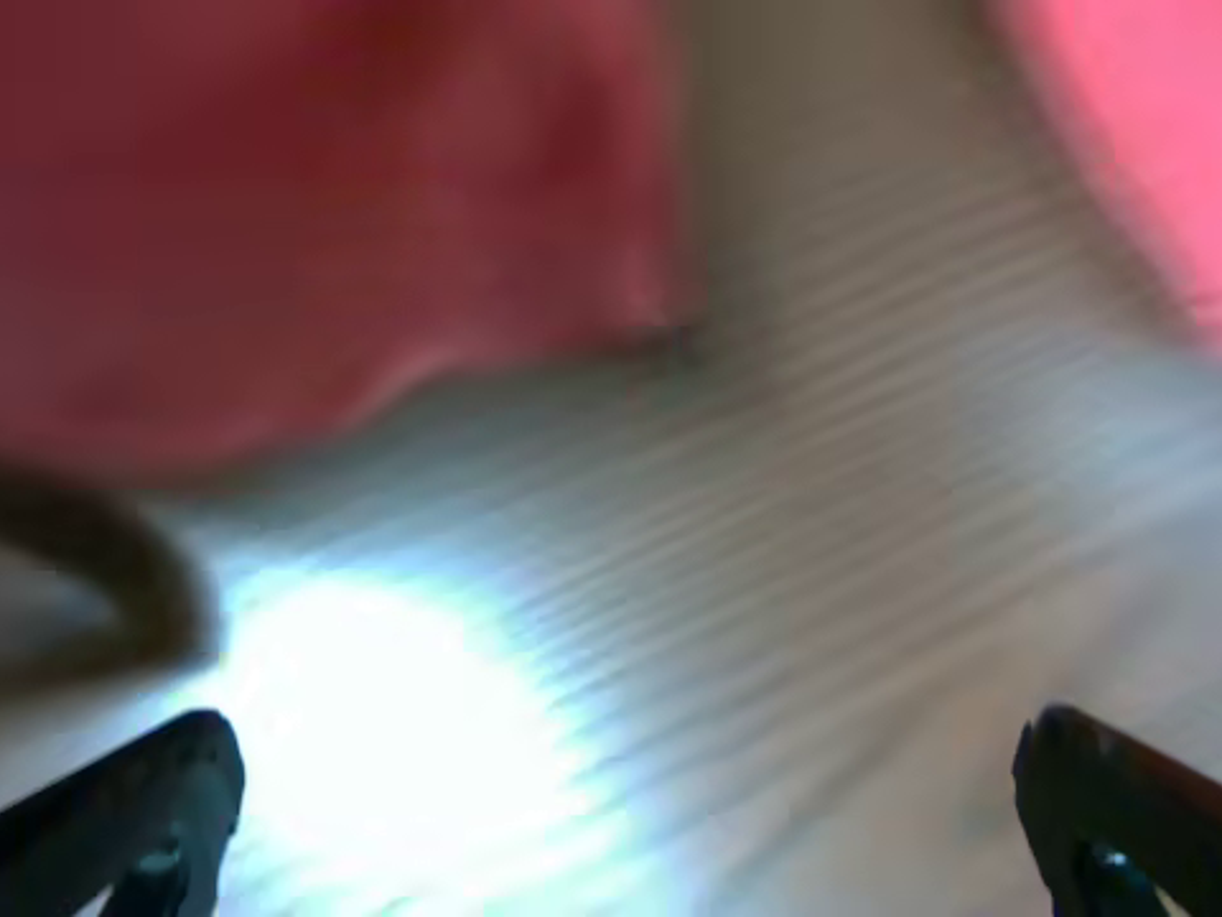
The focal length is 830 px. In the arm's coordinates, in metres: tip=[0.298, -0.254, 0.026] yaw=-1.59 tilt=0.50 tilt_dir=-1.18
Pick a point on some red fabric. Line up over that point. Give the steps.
Red fabric: pixel (199, 215)
Spot straight below the gripper: (521, 625)
Offset right in the picture ≈ -0.037 m
Offset up in the picture ≈ 0.059 m
Picture right, in the arm's axes = (cos(yaw), sin(yaw)) = (cos(-1.59), sin(-1.59)) = (-0.019, -1.000)
Picture up, in the arm's axes = (-sin(yaw), cos(yaw)) = (1.000, -0.019)
Move = offset right × picture right + offset up × picture up = -0.037 × (-0.019, -1.000) + 0.059 × (1.000, -0.019) = (0.060, 0.036) m
Goal = tip + move = (0.298, -0.254) + (0.060, 0.036) = (0.358, -0.218) m
Distance to move = √(0.060² + 0.036²) = 0.070 m
Lined up already (within 0.02 m)? 0.070 ≥ 0.02, so no
